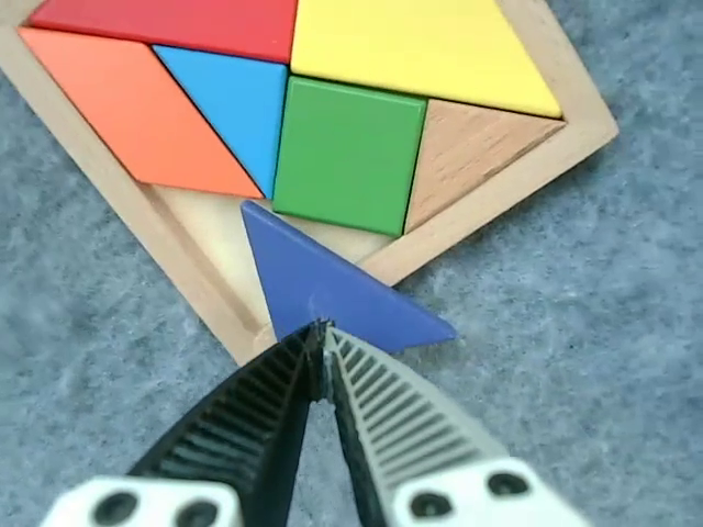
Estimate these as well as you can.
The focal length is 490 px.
Operator: In the camera view, does sliding the plain wooden triangle at <472, 148> toward the orange parallelogram mean moving it left or right?
Robot: left
Operator: If the photo is revealed on screen with a downward wipe, which of the green square or the yellow triangle at <417, 49> shows up first?
Robot: the yellow triangle
Operator: If the arm picks up objects in order from the left of the image to the right, which does it grab first, the plain wooden triangle at <472, 148> or the light blue triangle at <225, 104>?
Robot: the light blue triangle
Operator: Tallying items from right to left across the image, does the yellow triangle at <417, 49> get tallied before the red triangle at <166, 22>?
Robot: yes
Operator: A person stands opposite the camera, facing it. Is 'reach left from the dark blue triangle at <324, 290>' the right advice for getting the orange parallelogram?
Robot: no
Operator: If the photo were rotated a quarter turn clockwise, would the red triangle at <166, 22> end up nearer the top or bottom?
Robot: top
